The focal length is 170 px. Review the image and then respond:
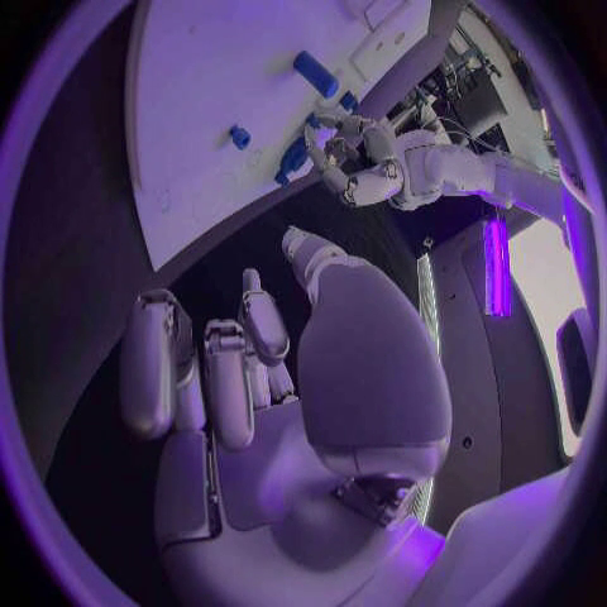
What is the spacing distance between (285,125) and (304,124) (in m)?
0.050

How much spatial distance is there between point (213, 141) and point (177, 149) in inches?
1.32

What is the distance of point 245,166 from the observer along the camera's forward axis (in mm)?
175

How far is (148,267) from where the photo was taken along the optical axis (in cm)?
15.2

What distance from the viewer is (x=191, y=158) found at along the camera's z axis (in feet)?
0.329

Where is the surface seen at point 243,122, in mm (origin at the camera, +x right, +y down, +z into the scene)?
(-49, -127, 112)

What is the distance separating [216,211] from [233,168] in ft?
0.197

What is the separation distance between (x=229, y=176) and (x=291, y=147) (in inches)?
4.55

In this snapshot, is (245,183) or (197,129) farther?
(245,183)

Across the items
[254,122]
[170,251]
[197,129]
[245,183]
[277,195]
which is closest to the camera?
[197,129]

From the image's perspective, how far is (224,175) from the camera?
15.5 centimetres

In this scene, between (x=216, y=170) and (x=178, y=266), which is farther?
(x=178, y=266)

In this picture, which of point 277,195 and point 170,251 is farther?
point 277,195

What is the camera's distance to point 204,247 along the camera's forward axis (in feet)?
0.851

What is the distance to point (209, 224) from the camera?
20.7 cm

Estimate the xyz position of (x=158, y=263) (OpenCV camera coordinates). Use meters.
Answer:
(-0.164, -0.036, 0.157)

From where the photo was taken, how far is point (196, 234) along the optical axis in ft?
0.644

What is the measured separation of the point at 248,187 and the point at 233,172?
0.061 meters

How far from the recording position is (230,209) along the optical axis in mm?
231

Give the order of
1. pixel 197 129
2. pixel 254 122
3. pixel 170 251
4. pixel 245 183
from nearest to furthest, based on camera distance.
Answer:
pixel 197 129 → pixel 254 122 → pixel 170 251 → pixel 245 183

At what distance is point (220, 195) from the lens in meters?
0.179

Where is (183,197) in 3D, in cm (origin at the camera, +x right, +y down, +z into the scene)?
(-10.8, -7.9, 12.7)

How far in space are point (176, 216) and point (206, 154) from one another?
0.196 ft
